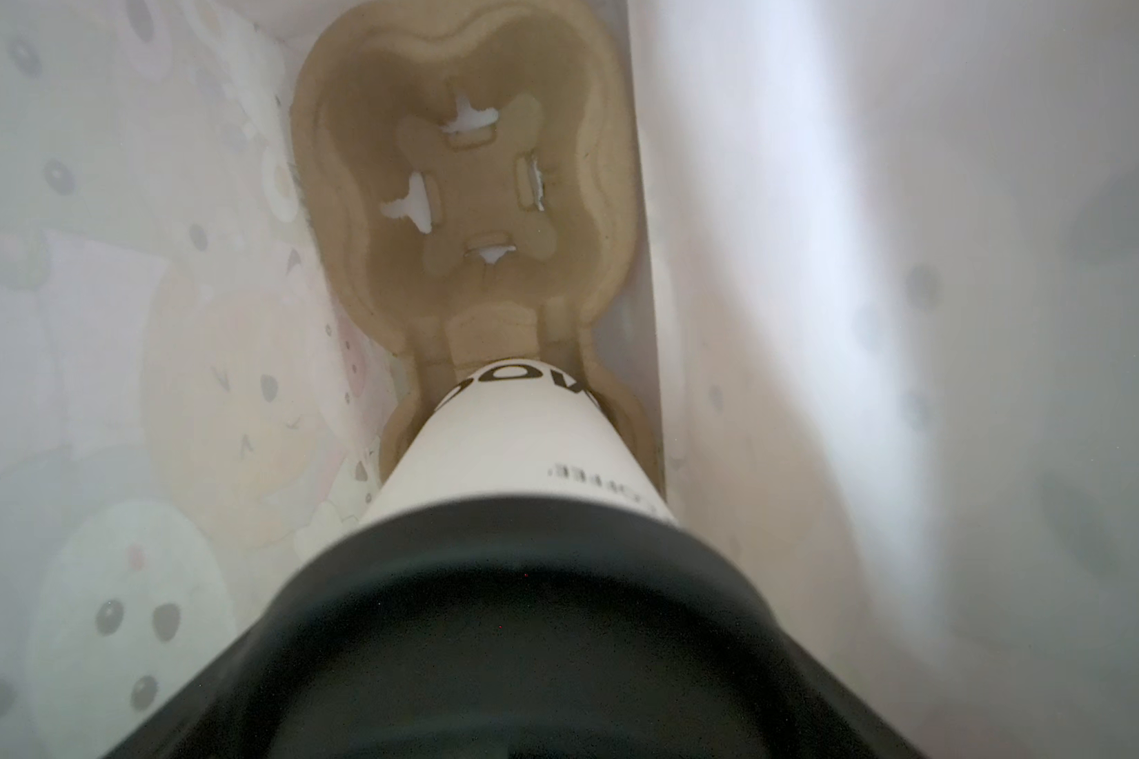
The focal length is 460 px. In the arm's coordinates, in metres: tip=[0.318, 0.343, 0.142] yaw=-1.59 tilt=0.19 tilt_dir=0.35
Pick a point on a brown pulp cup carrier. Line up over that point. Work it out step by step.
Brown pulp cup carrier: pixel (499, 41)
Going straight down, the gripper lands at: (521, 451)
Offset right in the picture ≈ -0.006 m
Offset up in the picture ≈ 0.121 m
Picture right, in the arm's axes = (cos(yaw), sin(yaw)) = (cos(-1.59), sin(-1.59)) = (-0.019, -1.000)
Picture up, in the arm's axes = (-sin(yaw), cos(yaw)) = (1.000, -0.019)
Move = offset right · picture right + offset up · picture up = -0.006 · (-0.019, -1.000) + 0.121 · (1.000, -0.019) = (0.121, 0.004) m
Target = tip + move = (0.318, 0.343) + (0.121, 0.004) = (0.439, 0.347) m
Distance to move = √(0.121² + 0.004²) = 0.121 m
Already lined up (within 0.02 m)? 0.121 ≥ 0.02, so no
